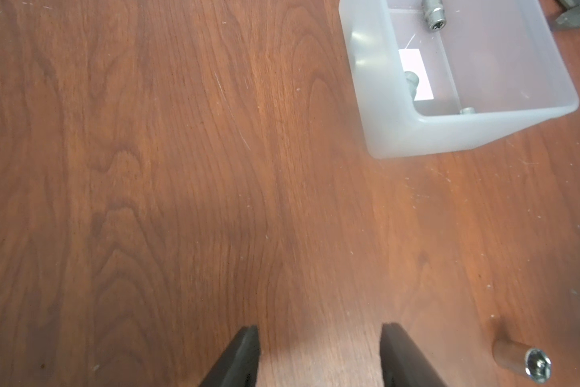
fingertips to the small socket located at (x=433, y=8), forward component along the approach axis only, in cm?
20.6 cm.
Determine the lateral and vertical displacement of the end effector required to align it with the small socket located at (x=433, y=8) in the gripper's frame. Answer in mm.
Right by 95 mm / up by 106 mm.
